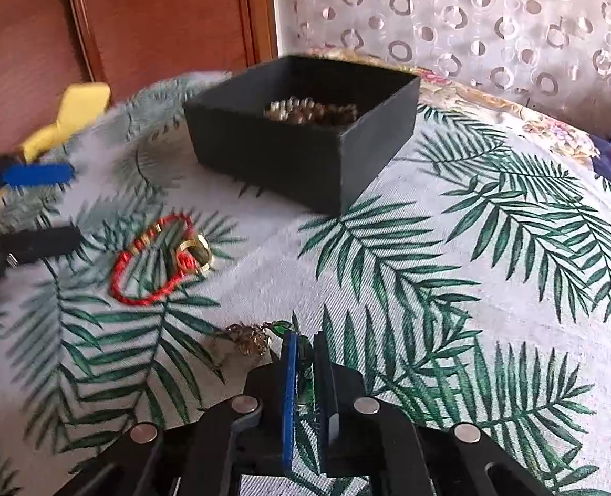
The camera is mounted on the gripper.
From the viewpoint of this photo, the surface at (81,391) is 4.7 in away.
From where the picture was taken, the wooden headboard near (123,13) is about 25.6 in away.
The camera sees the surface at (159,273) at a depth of 6.6 in.
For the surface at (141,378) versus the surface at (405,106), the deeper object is the surface at (405,106).
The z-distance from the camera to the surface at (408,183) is 8.1 in.
